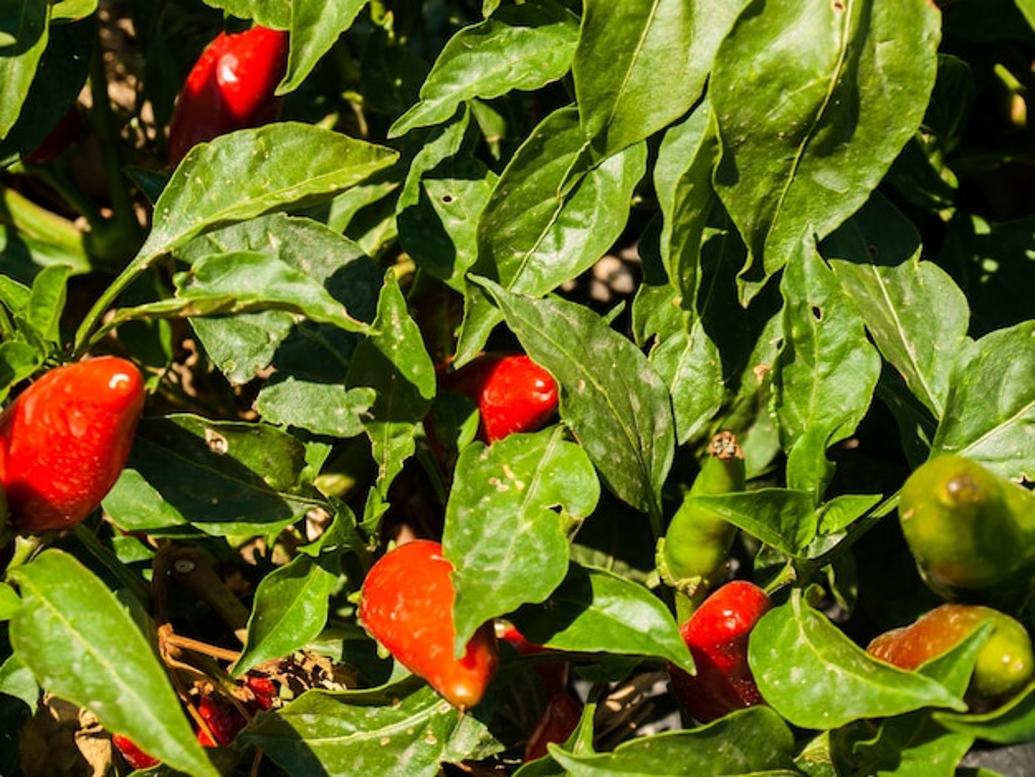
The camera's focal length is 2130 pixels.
**Estimate the distance from the camera to the glossy red pepper near (425, 622). I need it in millimeters.**
670 mm

**The green leaf near (820, 369): more than 340 mm from the lens or not?**
yes

**For the log: distance between the glossy red pepper near (425, 622) and the green leaf near (820, 369) (millimeters)?**
164 mm

